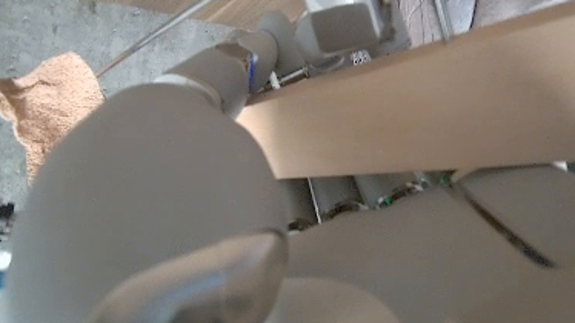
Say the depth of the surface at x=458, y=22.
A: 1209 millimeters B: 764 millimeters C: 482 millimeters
C
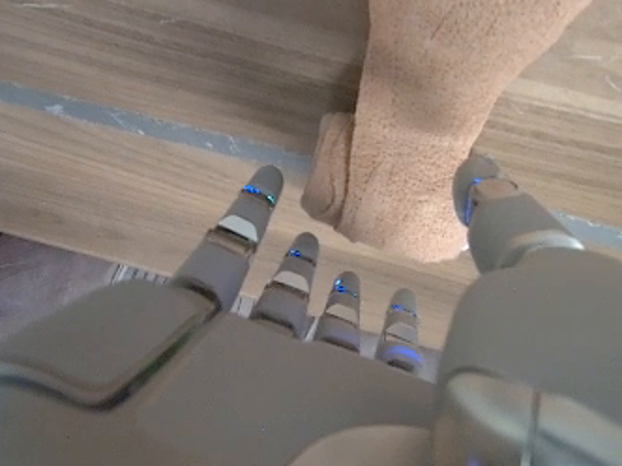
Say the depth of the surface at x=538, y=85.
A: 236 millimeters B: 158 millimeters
B
